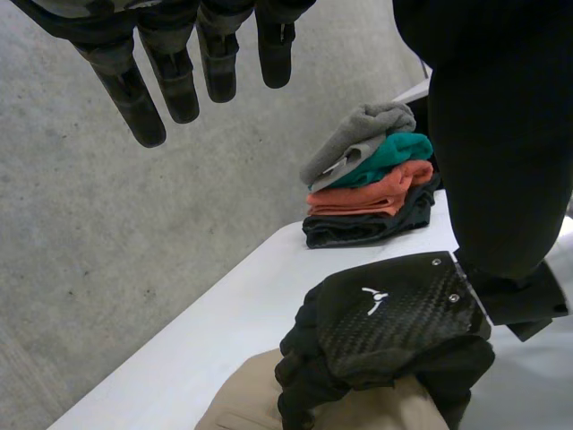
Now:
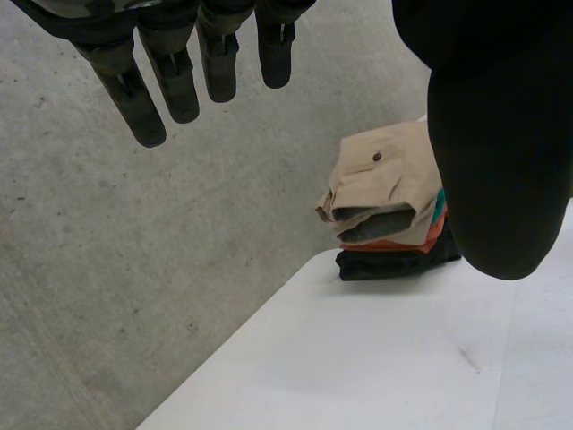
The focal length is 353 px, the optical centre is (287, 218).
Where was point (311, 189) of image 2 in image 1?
[280, 160]
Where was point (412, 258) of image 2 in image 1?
[379, 222]
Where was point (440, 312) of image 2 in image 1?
hidden
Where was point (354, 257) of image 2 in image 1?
[321, 222]
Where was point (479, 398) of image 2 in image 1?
hidden
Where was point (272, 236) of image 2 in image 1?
[238, 205]
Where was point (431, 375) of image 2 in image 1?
hidden
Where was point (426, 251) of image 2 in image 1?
[392, 213]
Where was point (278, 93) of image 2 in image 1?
[250, 57]
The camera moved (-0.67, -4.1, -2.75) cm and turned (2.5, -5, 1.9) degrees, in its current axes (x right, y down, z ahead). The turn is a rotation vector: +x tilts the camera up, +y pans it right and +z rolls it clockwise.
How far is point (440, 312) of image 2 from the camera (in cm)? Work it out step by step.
Same point in image 1: hidden, so can't triangulate
Depth by eye ≈ 50.0 cm
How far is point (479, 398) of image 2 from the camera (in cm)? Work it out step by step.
Same point in image 1: hidden, so can't triangulate
Depth by eye ≈ 34.4 cm
